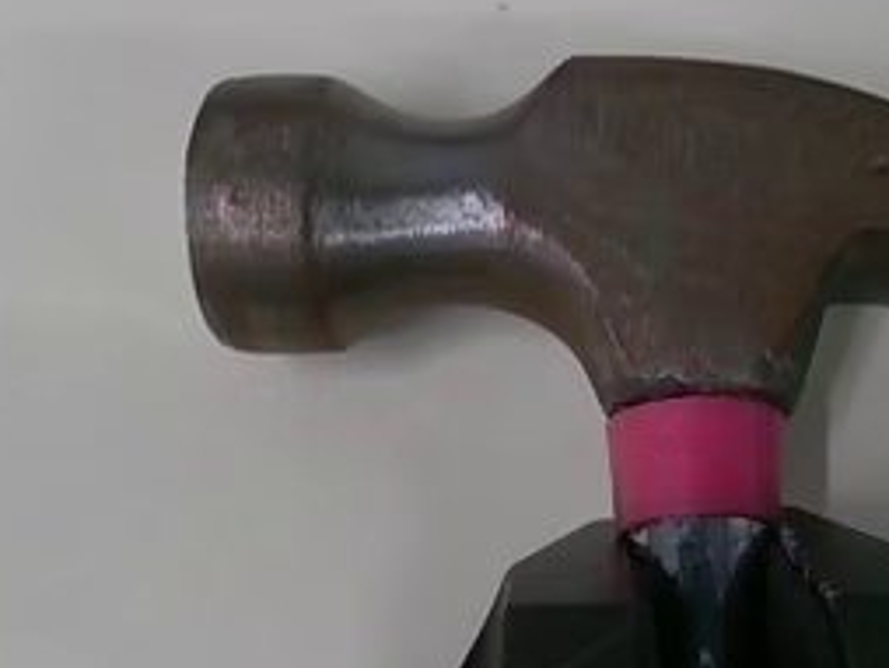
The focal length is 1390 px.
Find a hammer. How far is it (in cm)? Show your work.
Pixel: (680, 264)
Edge pixels: (718, 63), (746, 516)
Span in pixels = sqrt((746 - 718)^2 + (516 - 63)^2) = 454 px
Actual span: about 3.2 cm
Depth = focal length * actual span / span in pixels = 1390 * 3.2 / 454 = 9.8 cm
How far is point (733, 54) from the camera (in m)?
0.107
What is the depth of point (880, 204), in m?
0.094
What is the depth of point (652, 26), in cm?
10.8
